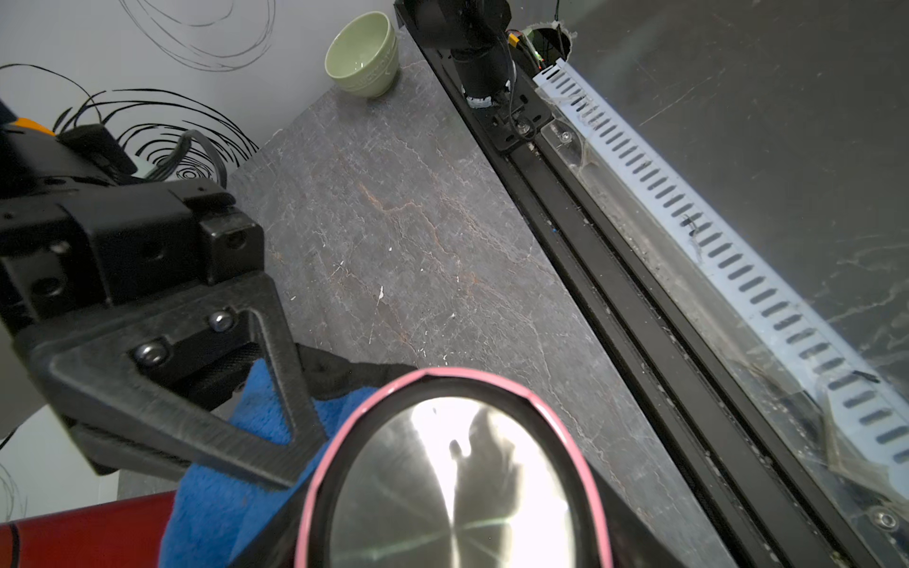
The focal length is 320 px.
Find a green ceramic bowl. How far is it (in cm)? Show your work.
Location: (370, 74)
Edge pixels: (339, 85), (394, 30)
Apparent size = sqrt((394 - 339)^2 + (85 - 30)^2) = 78 px
Real size ≈ 10.6 cm
Depth = focal length * real size / apparent size = 320 * 10.6 / 78 = 43.5 cm
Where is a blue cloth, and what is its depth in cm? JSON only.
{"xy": [222, 507], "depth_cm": 9.2}
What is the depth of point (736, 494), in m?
0.224
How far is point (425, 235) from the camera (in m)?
0.395
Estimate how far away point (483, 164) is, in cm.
39.2
